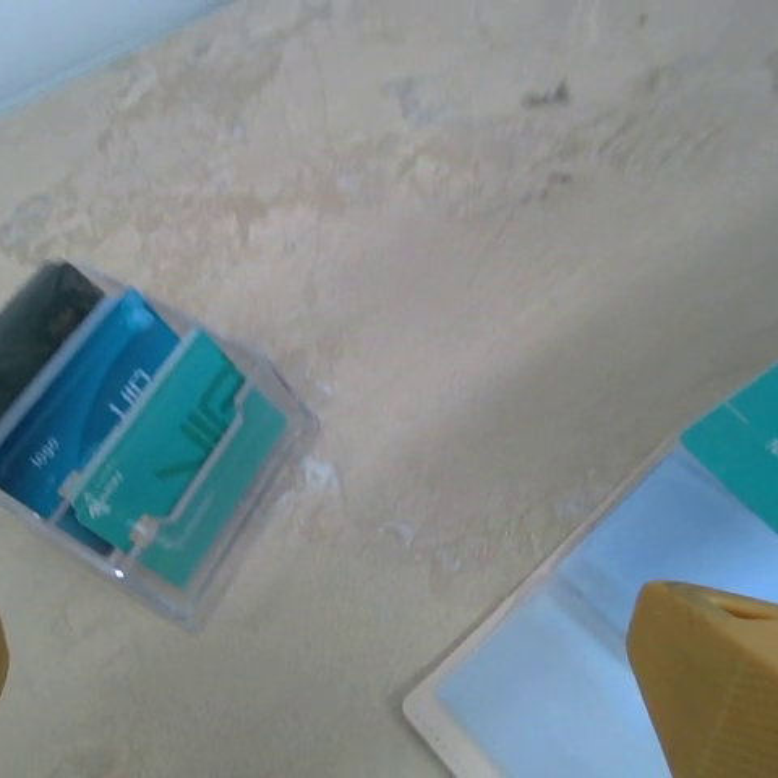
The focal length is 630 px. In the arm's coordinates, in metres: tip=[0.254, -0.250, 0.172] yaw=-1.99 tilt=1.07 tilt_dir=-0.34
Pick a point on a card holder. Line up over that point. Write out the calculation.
Card holder: at (120, 441)
Spot straight below the gripper: (372, 733)
Gap right in the image ≈ -0.086 m
Gap up in the image ≈ 0.093 m
Image right, in the arm's axes = (cos(yaw), sin(yaw)) = (cos(-1.99), sin(-1.99)) = (-0.407, -0.913)
Image up, in the arm's axes = (-sin(yaw), cos(yaw)) = (0.913, -0.407)
Move = gap right × image right + gap up × image up = -0.086 × (-0.407, -0.913) + 0.093 × (0.913, -0.407) = (0.120, 0.041) m
Goal = tip + move = (0.254, -0.250) + (0.120, 0.041) = (0.374, -0.209) m
Distance to move = √(0.120² + 0.041²) = 0.127 m
Lined up before moving (within 0.02 m)? 0.127 ≥ 0.02, so no
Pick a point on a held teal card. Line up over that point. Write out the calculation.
Held teal card: at (773, 428)
Spot straight below the gripper: (372, 733)
Gap right in the image ≈ 0.091 m
Gap up in the image ≈ 0.039 m
Image right, in the arm's axes = (cos(yaw), sin(yaw)) = (cos(-1.99), sin(-1.99)) = (-0.407, -0.913)
Image up, in the arm's axes = (-sin(yaw), cos(yaw)) = (0.913, -0.407)
Move = gap right × image right + gap up × image up = 0.091 × (-0.407, -0.913) + 0.039 × (0.913, -0.407) = (-0.001, -0.099) m
Goal = tip + move = (0.254, -0.250) + (-0.001, -0.099) = (0.253, -0.349) m
Distance to move = √((-0.001)² + (-0.099)²) = 0.099 m
Lined up before moving (within 0.02 m)? 0.099 ≥ 0.02, so no
